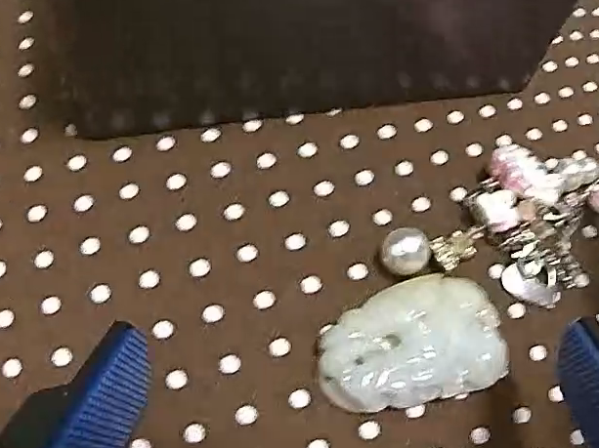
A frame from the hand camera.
Pushing a blind up over this picture from the bottom, which disappears first: the pale green jade pendant near (412, 351) or the pearl near (406, 249)?
the pale green jade pendant

For the pearl near (406, 249) to come early in a sideways sweep across the picture, which side should the sweep start on, right or left?
right

Suppose the image is rotated 180 degrees. Which of the pearl near (406, 249) or the pale green jade pendant near (412, 351) would end up nearer the top edge?
the pale green jade pendant

